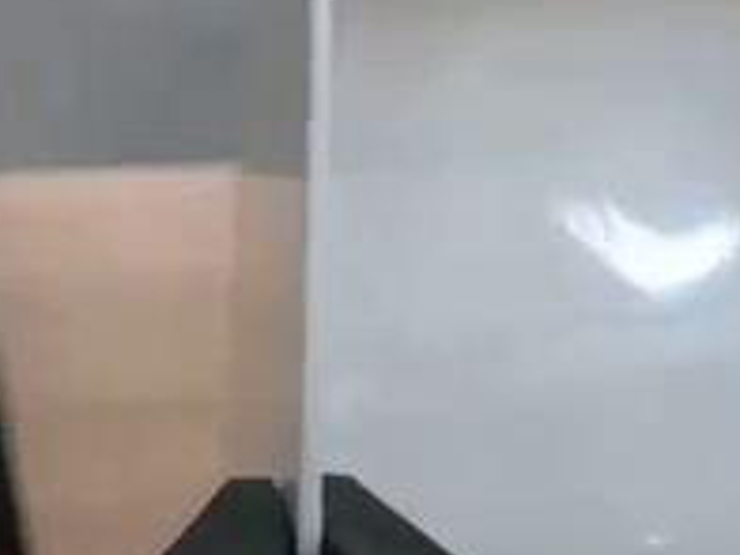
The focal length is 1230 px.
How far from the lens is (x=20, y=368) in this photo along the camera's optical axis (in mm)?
261

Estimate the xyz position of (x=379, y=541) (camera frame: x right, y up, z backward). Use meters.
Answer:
(0.000, -0.020, -0.090)

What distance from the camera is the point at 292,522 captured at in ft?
0.31

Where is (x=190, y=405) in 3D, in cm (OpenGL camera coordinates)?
(-3.9, -2.8, -26.2)

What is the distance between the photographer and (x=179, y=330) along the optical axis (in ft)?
0.90

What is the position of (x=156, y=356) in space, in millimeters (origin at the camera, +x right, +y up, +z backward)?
(-48, -18, -270)

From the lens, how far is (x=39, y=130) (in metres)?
1.64

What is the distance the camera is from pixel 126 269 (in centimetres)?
28.4

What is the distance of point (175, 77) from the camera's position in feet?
5.83

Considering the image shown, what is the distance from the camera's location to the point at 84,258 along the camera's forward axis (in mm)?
287

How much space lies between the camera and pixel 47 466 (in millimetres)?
248

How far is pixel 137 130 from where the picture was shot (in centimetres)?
169.0
